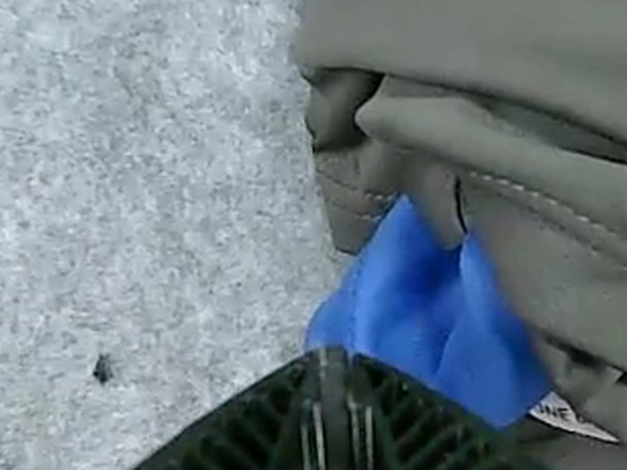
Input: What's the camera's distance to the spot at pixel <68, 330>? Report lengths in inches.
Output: 8.9 in
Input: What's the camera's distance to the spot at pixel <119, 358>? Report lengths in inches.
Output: 8.9 in
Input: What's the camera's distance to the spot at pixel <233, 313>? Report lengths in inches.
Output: 8.9 in
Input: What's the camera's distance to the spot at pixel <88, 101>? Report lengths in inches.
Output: 8.6 in
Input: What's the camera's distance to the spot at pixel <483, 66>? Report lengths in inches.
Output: 6.8 in
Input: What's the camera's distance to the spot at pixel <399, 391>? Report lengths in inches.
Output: 4.6 in
